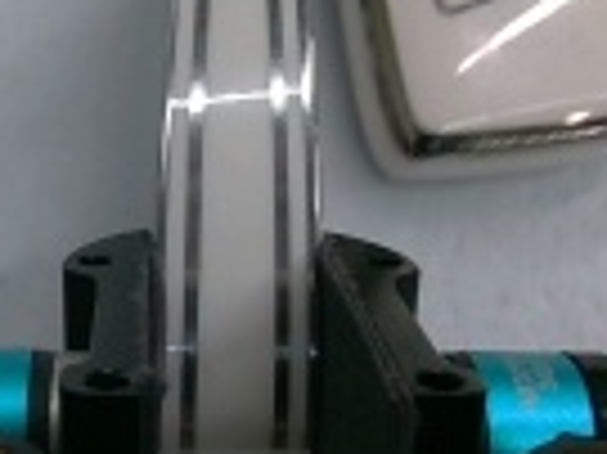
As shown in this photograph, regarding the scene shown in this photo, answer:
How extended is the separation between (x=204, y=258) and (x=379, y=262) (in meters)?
0.017

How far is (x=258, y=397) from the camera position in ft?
0.305

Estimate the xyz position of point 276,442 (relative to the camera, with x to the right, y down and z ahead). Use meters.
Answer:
(-0.003, 0.021, 0.094)

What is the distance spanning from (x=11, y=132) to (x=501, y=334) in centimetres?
7.1

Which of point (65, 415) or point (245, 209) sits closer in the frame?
point (65, 415)

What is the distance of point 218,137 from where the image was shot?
9.9 centimetres

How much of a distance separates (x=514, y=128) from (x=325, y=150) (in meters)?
0.025

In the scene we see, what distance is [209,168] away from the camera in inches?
3.84

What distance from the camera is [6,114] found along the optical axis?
0.130 m

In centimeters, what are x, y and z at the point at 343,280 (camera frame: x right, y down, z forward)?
(0.3, 0.5, 9.3)

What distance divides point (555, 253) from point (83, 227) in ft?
0.210

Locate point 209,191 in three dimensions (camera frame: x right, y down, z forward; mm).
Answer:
(-10, -4, 97)

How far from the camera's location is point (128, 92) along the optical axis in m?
0.134

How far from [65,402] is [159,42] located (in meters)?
0.073

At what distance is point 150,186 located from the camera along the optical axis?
5.18 inches

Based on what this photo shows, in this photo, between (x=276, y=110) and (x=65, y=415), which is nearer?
(x=65, y=415)

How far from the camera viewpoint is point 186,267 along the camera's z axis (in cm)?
9.5

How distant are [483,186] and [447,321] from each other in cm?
2.0

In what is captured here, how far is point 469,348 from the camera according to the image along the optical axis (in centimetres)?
13.4

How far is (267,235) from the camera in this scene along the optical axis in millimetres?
97
